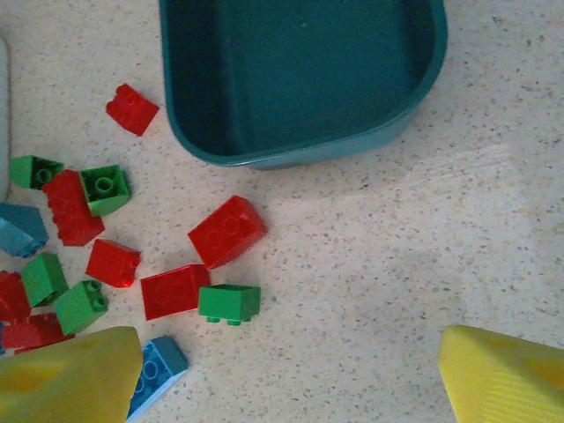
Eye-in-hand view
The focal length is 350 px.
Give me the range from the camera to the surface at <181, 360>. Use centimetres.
26.0 centimetres from the camera.
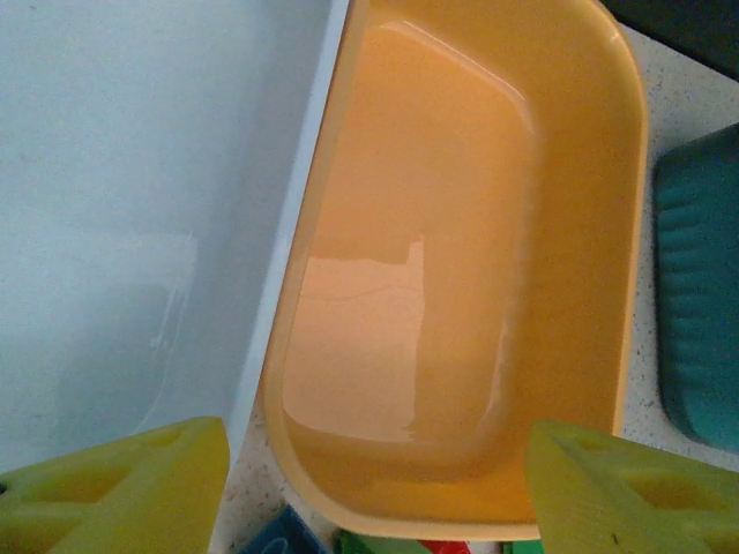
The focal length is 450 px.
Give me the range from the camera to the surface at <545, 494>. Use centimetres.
8.3 centimetres from the camera.
